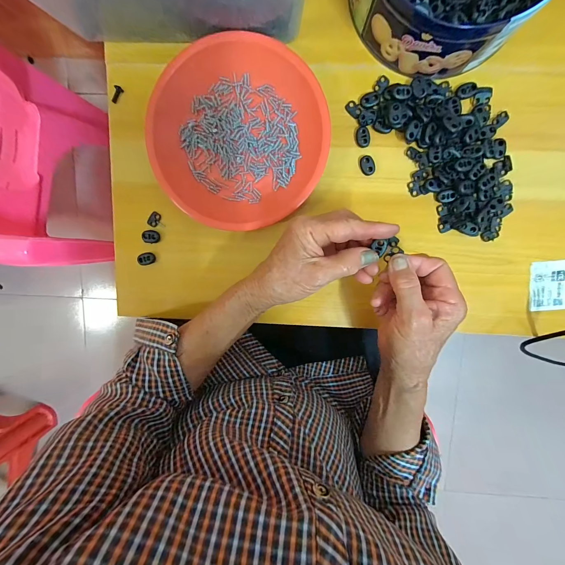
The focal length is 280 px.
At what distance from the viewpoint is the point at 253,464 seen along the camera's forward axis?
0.709 ft

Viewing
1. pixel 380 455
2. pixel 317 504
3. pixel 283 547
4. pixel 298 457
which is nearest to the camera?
pixel 283 547

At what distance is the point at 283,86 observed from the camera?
304 mm

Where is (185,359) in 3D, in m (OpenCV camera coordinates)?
(-0.103, 0.082, 0.296)

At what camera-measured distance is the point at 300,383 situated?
37.4 cm

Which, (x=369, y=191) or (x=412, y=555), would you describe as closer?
(x=412, y=555)

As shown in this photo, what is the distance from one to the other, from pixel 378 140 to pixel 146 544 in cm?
38.8

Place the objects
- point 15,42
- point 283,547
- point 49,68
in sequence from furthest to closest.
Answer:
point 49,68 > point 15,42 > point 283,547

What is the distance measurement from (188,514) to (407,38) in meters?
0.419

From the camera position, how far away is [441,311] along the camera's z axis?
250mm

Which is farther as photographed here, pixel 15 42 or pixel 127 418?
pixel 15 42

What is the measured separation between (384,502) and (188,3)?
1.874 feet

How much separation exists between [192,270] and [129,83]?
0.736ft

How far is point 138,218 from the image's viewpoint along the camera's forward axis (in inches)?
13.20

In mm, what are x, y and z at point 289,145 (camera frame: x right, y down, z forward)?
(8, -156, 316)

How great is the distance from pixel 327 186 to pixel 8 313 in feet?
4.787

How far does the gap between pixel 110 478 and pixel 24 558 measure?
5.7 cm

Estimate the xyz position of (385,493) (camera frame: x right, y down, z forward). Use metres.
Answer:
(0.120, 0.245, 0.322)

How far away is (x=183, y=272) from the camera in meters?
0.348

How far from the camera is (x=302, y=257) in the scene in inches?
9.67

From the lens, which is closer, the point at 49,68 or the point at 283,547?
the point at 283,547

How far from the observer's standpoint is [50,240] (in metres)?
0.569

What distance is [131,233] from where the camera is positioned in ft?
1.105
